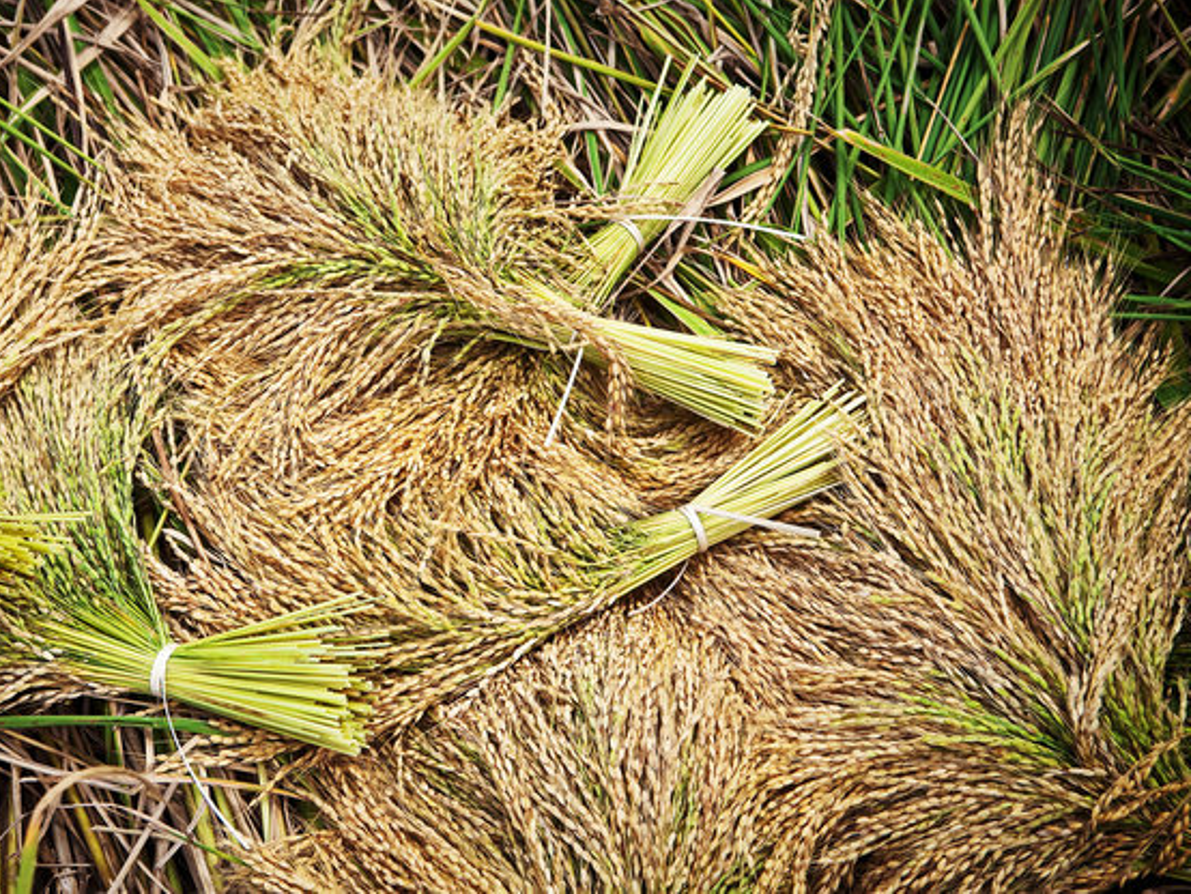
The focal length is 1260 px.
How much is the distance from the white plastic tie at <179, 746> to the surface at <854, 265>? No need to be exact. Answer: around 25 inches
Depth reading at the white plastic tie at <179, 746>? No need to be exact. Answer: around 36 inches
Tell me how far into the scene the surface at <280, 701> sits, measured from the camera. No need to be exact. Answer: around 35 inches
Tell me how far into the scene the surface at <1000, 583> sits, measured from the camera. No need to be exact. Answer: around 34 inches
